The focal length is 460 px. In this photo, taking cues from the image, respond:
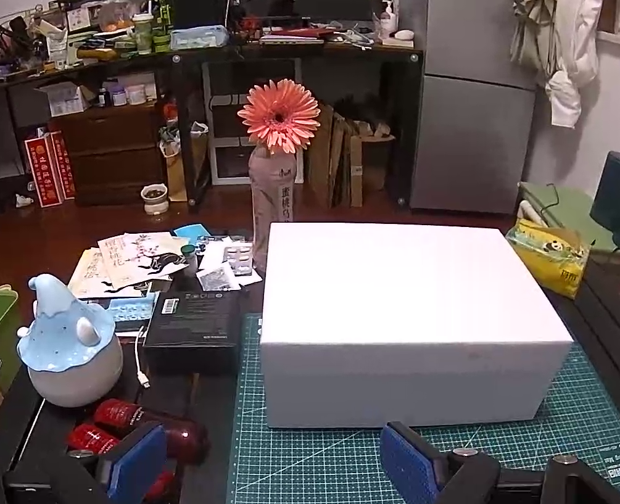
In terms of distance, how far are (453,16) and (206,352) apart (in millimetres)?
1637

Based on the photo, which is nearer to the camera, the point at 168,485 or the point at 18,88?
the point at 168,485

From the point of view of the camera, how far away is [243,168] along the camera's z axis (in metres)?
2.251

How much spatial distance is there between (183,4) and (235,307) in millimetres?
1607

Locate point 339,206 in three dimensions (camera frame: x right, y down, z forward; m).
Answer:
(0.133, -0.206, 2.058)

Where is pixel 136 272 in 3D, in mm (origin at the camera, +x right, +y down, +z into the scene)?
(-235, 23, 594)

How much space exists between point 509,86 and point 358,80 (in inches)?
31.53

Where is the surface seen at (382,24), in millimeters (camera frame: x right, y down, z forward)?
(343, -1058, 1927)

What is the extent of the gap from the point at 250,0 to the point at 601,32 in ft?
4.838

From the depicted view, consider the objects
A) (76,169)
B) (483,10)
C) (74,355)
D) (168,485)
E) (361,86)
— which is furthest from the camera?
(361,86)

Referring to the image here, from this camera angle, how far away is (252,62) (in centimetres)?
200.9

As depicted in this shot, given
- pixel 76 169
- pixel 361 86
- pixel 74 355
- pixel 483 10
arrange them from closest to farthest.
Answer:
pixel 74 355 < pixel 483 10 < pixel 76 169 < pixel 361 86

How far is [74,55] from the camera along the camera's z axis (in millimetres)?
1774

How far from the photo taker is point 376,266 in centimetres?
47.0

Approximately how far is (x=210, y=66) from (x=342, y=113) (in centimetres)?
66.5

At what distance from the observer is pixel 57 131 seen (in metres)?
1.945

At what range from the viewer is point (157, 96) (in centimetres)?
189.8

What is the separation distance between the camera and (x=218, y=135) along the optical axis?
2169mm

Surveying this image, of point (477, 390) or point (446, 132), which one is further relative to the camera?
point (446, 132)

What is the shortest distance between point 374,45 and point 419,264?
1.495m

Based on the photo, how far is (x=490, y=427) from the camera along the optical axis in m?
0.429

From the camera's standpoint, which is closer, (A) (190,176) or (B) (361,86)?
(A) (190,176)

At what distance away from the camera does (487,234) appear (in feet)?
1.787
